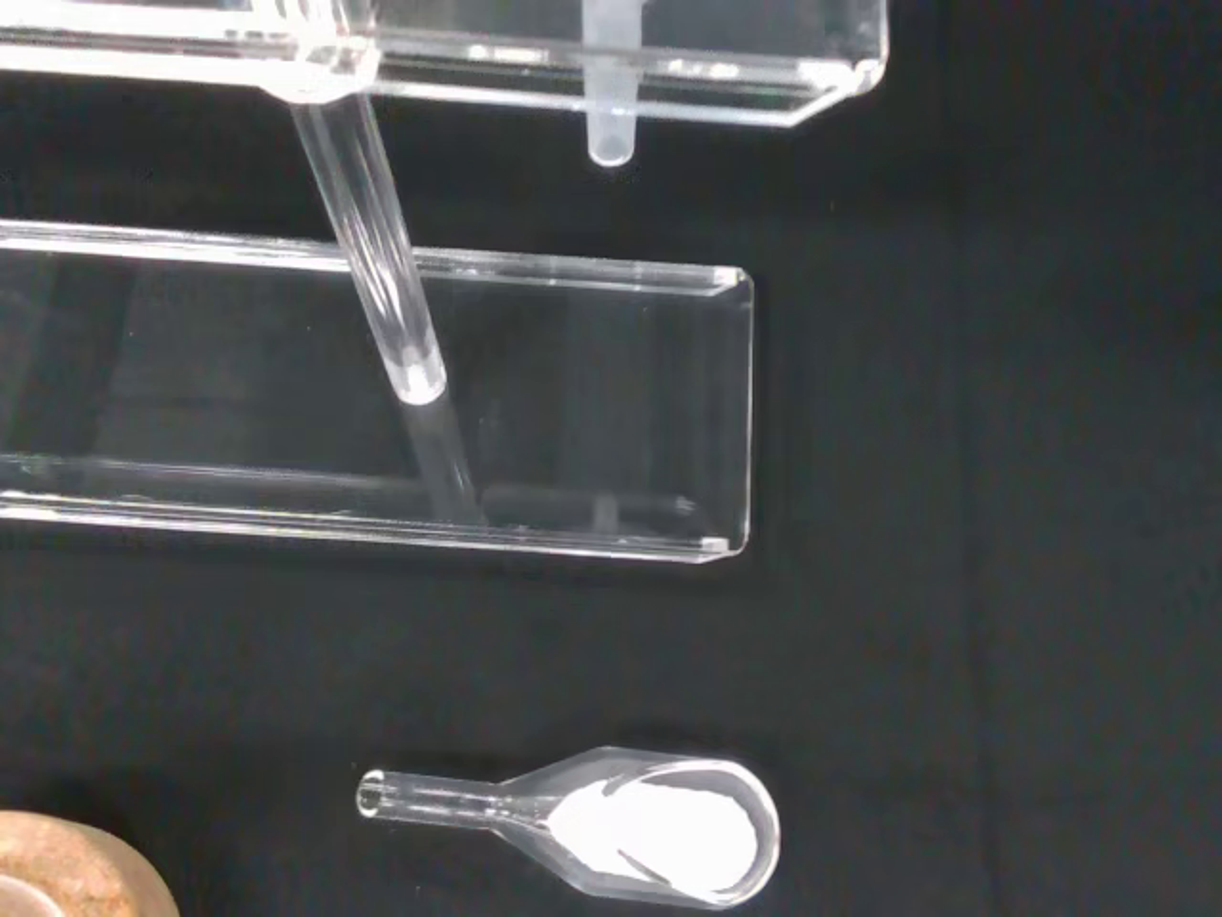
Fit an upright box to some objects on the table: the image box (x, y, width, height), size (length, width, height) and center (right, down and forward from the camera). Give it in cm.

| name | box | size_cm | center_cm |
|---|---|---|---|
| glass weighing funnel | [357, 747, 424, 162] | [10.6, 3.4, 1.5] | [-1.1, 9.1, 29.8] |

